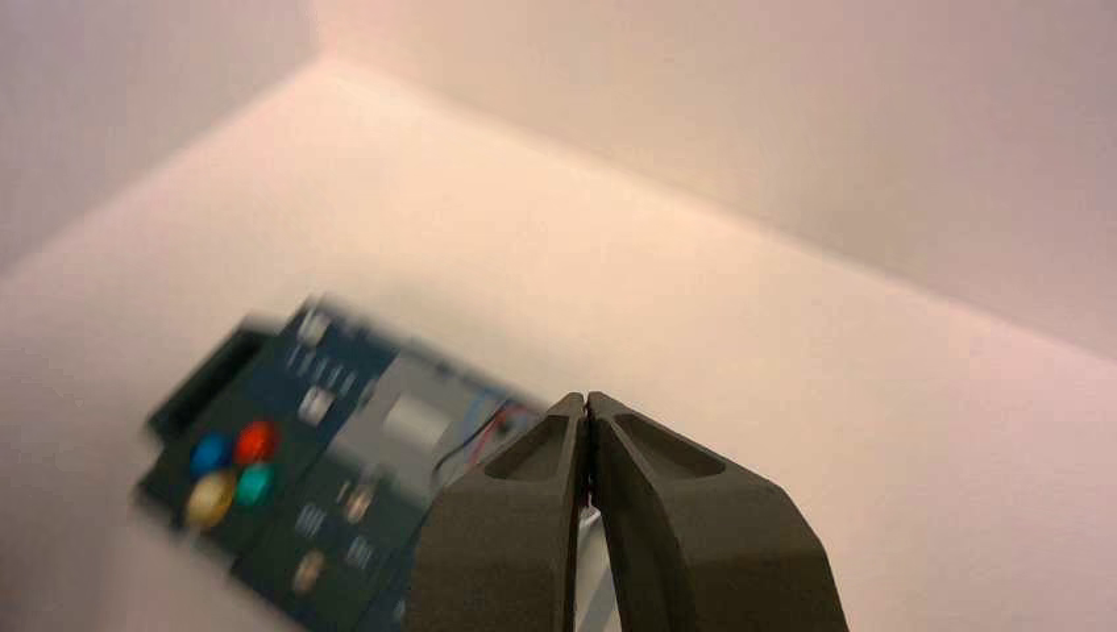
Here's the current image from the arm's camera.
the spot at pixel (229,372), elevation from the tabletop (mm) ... 72
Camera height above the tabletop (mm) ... 499
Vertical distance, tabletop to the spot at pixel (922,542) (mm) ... 0
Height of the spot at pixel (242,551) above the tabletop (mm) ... 86
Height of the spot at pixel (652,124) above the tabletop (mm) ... 84
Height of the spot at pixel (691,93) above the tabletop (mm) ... 135
